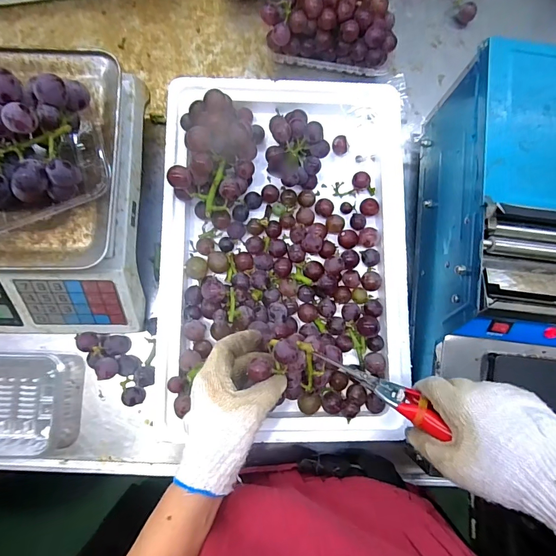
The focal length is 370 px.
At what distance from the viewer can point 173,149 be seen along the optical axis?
0.467 meters

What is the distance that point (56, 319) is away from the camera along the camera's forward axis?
1.457 feet

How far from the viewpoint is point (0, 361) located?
17.89 inches

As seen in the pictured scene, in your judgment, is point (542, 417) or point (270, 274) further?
point (270, 274)

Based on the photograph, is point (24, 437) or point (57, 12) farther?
point (57, 12)

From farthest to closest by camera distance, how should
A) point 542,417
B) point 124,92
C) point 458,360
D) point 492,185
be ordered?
point 124,92
point 458,360
point 492,185
point 542,417

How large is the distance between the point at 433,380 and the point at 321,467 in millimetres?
143

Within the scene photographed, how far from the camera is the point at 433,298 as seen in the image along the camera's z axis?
430 millimetres

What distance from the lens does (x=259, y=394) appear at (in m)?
0.335

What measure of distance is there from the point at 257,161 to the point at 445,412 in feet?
1.204

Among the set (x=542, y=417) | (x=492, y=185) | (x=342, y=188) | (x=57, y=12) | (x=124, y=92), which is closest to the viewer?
(x=542, y=417)

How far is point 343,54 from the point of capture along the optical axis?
51.4 centimetres

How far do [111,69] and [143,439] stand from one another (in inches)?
17.00

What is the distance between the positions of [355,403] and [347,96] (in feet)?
1.273

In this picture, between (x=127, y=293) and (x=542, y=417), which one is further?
(x=127, y=293)

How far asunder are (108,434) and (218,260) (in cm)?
25.8

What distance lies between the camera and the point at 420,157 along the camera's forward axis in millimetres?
515

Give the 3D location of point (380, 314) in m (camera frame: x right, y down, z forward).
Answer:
(0.128, 0.045, 0.466)

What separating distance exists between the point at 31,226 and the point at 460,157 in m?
0.460

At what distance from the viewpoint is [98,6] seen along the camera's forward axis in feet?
1.805

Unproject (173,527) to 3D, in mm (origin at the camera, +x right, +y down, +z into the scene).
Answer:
(-81, 192, 286)

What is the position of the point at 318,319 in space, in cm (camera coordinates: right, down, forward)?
(5.2, 5.3, 47.1)

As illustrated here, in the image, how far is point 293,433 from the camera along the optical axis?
16.67 inches
